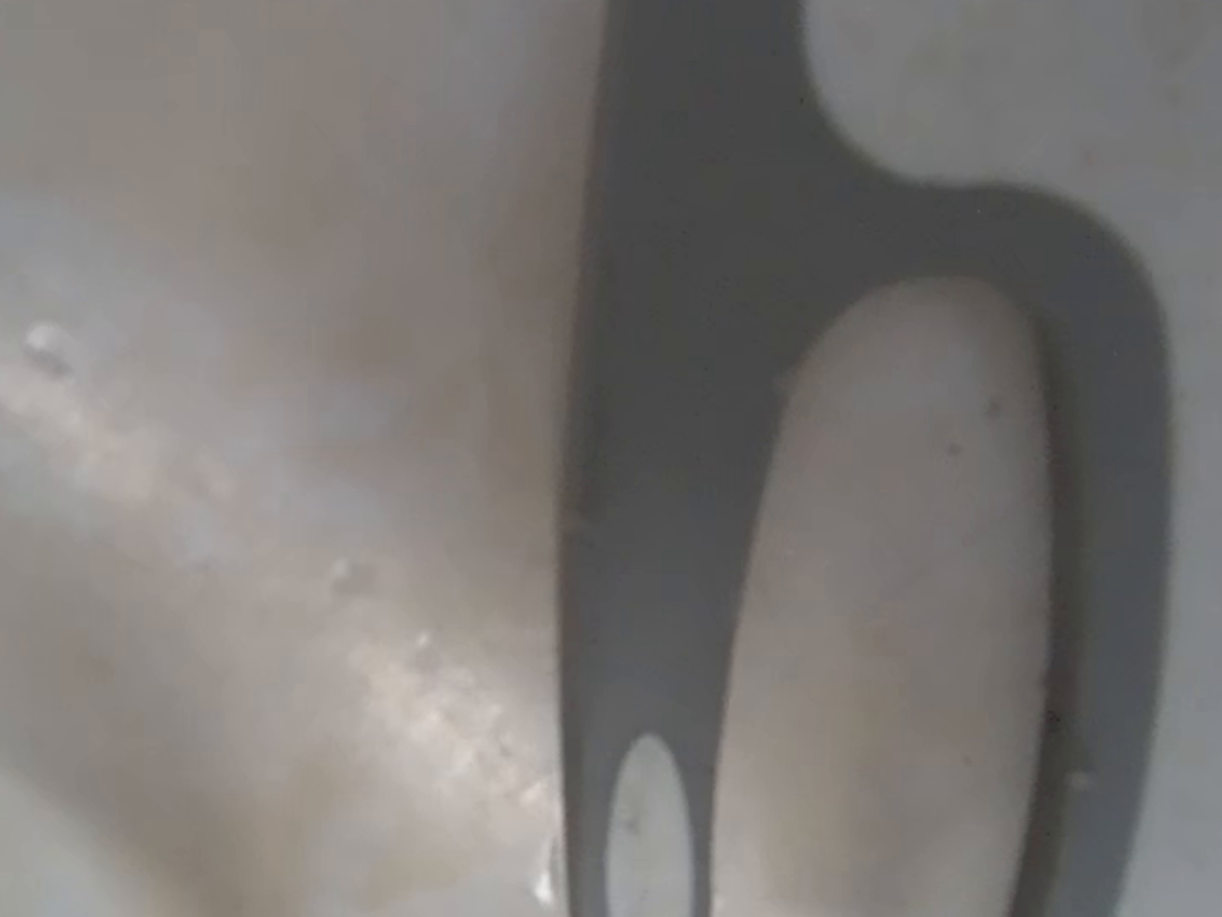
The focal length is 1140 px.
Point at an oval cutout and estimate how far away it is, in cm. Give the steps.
Location: (897, 583)
Endpoints: (730, 704), (1037, 747)
Size in pixels = √((1037 - 730)² + (747 - 704)²) = 310 px
Physical size ≈ 2.5 cm
Depth = focal length · physical size / size in pixels = 1140 · 2.5 / 310 = 9.2 cm
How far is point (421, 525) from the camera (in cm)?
8.4
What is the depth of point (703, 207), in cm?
7.4
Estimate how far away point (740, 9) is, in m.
0.069
